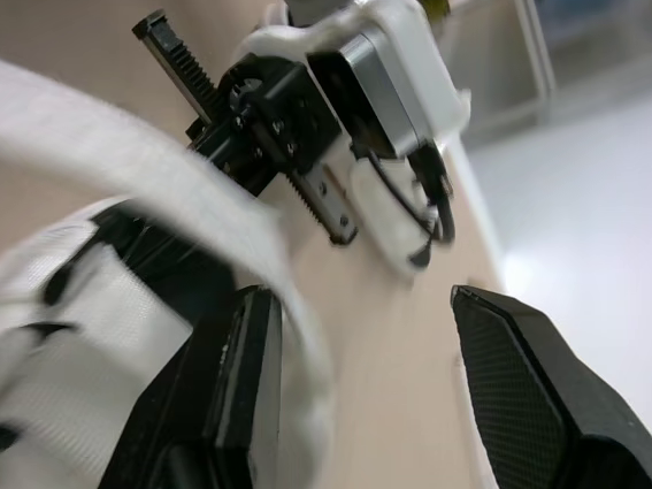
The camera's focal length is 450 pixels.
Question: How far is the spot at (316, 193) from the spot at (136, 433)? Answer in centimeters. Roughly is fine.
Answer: approx 15 cm

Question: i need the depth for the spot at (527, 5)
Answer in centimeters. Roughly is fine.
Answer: I'd estimate 83 cm.

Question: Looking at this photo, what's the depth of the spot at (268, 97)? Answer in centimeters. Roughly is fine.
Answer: About 17 cm.

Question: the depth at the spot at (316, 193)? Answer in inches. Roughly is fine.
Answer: The spot at (316, 193) sits about 8 in away.

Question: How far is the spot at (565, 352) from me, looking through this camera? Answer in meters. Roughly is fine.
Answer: Its depth is about 0.07 m.

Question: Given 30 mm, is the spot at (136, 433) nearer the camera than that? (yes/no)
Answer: No

